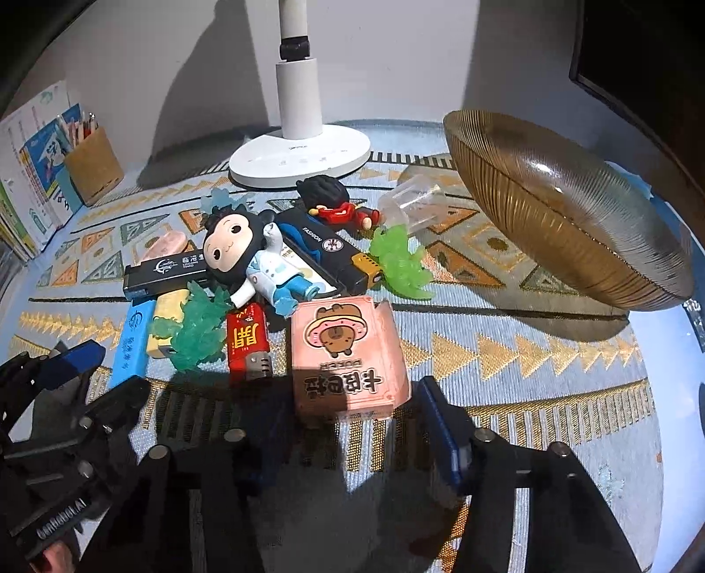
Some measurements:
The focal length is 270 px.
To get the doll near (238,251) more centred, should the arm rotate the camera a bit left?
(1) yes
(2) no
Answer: 1
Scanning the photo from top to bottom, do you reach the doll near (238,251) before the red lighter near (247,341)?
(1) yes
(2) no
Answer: 1
